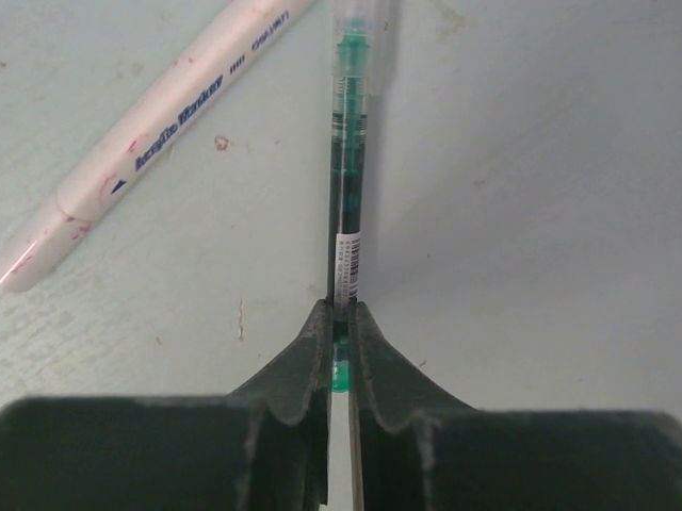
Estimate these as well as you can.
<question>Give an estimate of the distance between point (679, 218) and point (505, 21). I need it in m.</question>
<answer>Approx. 0.099 m</answer>
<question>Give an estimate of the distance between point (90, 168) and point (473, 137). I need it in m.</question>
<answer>Approx. 0.110 m</answer>
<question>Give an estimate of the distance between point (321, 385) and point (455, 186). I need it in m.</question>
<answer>Approx. 0.087 m</answer>
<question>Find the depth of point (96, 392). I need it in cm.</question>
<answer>Approx. 15.3 cm</answer>
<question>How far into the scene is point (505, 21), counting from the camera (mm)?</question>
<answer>Approx. 127 mm</answer>
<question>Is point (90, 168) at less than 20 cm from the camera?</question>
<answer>Yep</answer>
